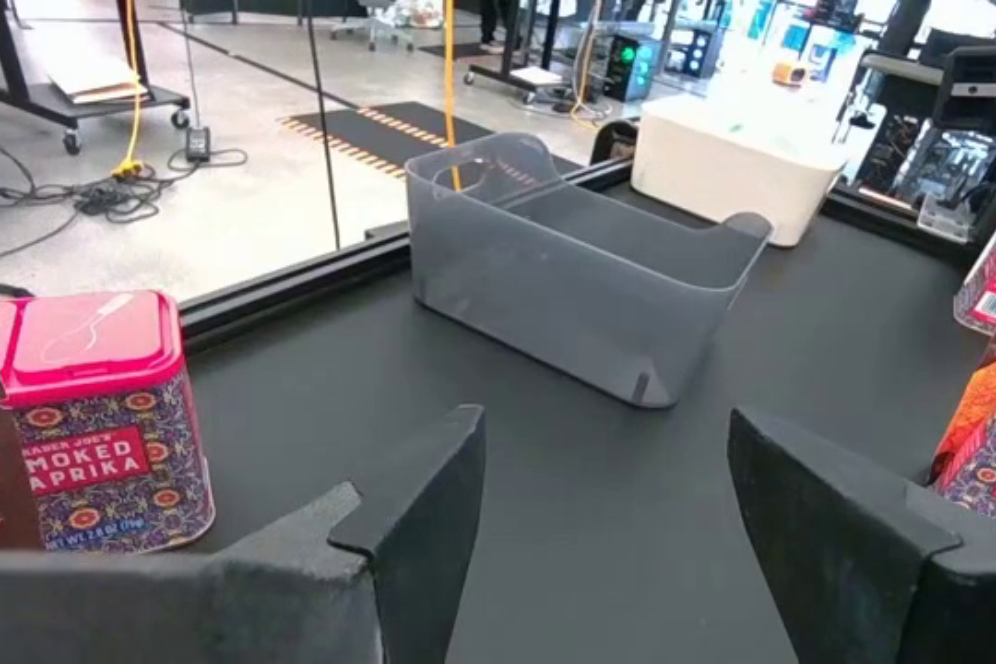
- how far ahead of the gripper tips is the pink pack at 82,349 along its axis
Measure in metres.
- 0.061 metres
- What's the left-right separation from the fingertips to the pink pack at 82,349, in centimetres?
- Left 14.5 centimetres
